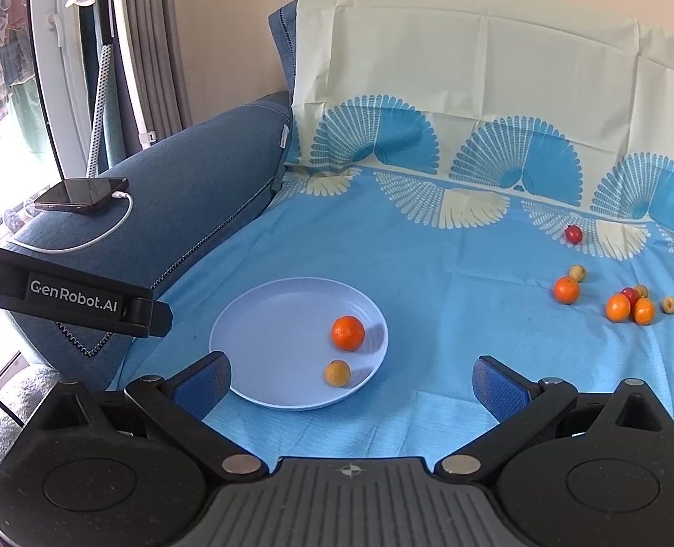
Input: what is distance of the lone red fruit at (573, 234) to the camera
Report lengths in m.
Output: approx. 0.529 metres
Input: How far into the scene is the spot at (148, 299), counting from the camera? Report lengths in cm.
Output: approx. 14.4 centimetres
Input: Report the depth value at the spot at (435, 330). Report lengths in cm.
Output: approx. 42.3 centimetres
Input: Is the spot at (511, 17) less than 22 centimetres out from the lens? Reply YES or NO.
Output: NO
